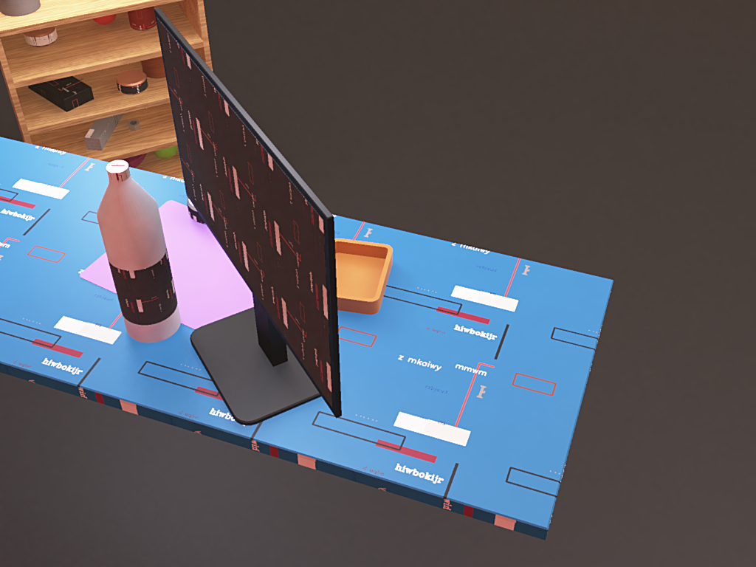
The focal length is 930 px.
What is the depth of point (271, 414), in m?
1.362
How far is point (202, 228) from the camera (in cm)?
168.5
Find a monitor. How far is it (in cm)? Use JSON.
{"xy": [260, 246], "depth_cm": 122.0}
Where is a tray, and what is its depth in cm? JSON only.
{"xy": [362, 275], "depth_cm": 159.2}
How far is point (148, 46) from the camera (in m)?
2.536
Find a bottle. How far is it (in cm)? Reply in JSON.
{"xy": [138, 257], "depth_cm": 135.7}
